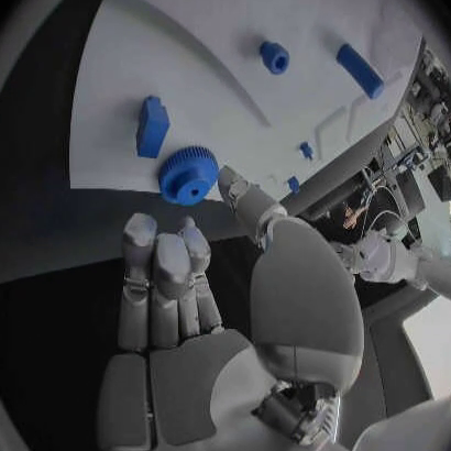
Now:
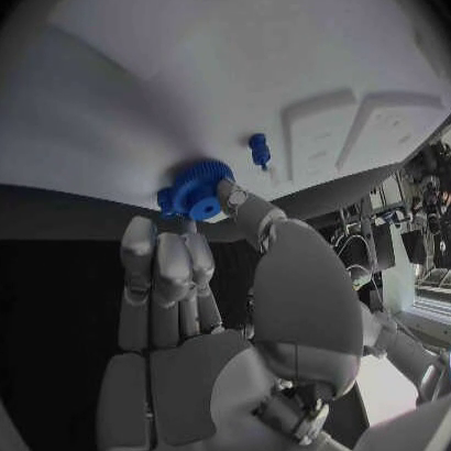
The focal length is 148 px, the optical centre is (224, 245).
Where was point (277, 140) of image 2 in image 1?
[311, 145]
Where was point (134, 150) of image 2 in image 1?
[249, 167]
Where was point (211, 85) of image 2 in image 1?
[288, 133]
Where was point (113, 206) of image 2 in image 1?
[216, 209]
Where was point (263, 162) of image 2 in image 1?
[308, 159]
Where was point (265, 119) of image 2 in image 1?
[306, 138]
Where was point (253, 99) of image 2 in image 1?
[301, 133]
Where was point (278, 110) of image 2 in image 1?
[311, 133]
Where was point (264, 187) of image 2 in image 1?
[303, 173]
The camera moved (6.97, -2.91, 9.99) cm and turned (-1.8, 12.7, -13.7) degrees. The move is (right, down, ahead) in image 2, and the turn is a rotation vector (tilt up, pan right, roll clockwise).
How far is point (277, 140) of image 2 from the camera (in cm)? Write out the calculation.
Match in image 1: (311, 145)
Lens distortion: too large to triangulate
Depth ~ 10.3 cm
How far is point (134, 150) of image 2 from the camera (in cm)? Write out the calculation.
Match in image 1: (249, 167)
Lens distortion: too large to triangulate
Depth ~ 7.9 cm
